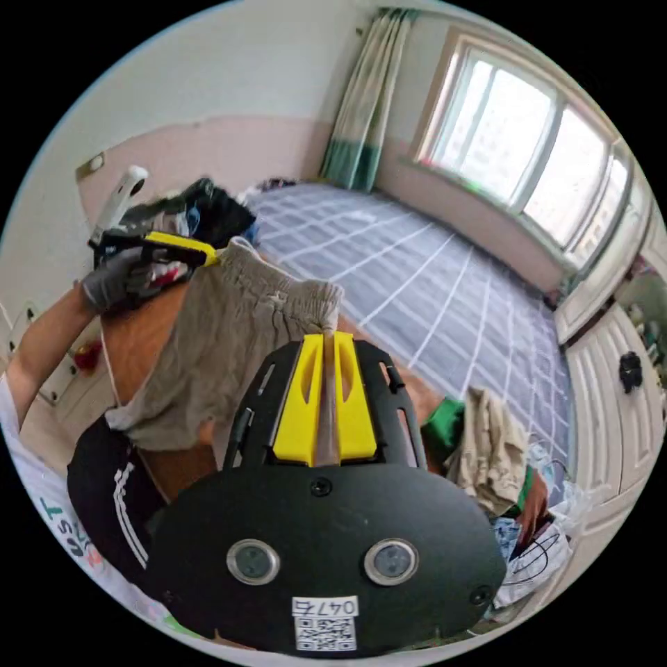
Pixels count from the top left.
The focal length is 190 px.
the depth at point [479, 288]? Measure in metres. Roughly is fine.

Around 0.88 metres.

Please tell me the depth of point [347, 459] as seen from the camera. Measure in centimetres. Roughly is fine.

Its depth is about 6 centimetres.

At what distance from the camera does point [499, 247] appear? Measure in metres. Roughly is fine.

Looks like 1.13 metres.

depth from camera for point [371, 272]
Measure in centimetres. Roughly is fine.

Point [371, 272] sits about 73 centimetres away.

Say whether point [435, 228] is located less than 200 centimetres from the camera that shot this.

yep

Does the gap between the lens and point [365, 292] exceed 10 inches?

yep

